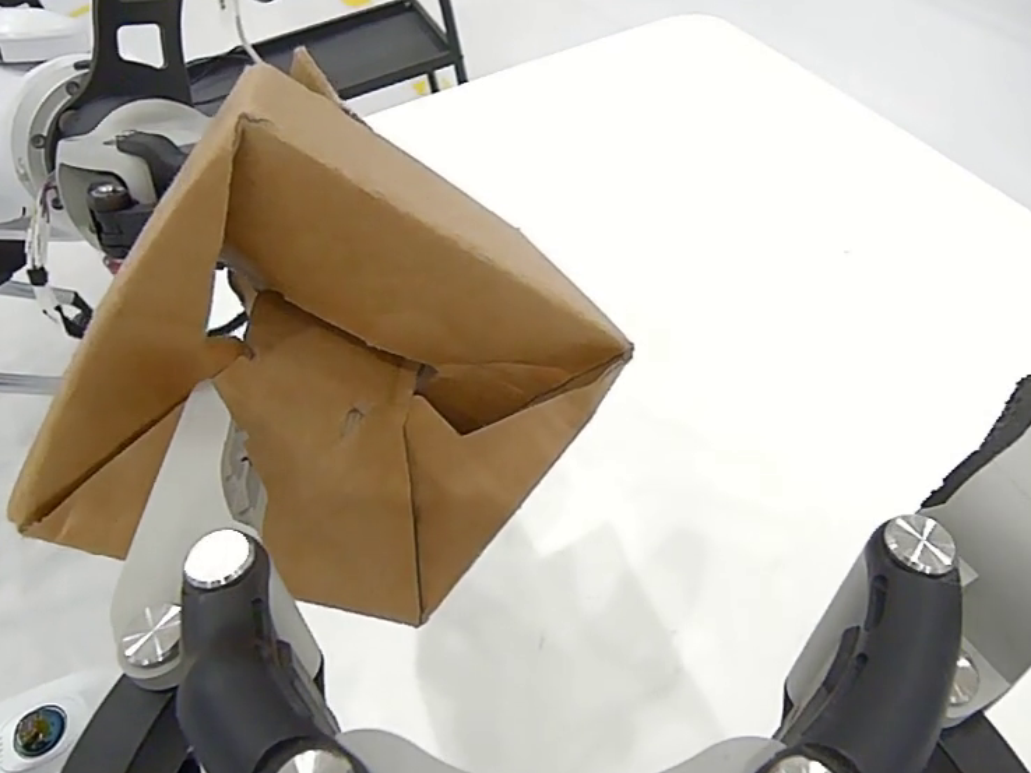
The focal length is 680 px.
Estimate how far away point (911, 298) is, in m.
0.42
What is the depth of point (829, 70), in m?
1.79
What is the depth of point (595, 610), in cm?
32.6
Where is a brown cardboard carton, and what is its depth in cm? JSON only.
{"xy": [386, 386], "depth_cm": 14.8}
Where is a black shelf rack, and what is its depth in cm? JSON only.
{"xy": [393, 42], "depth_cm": 137.7}
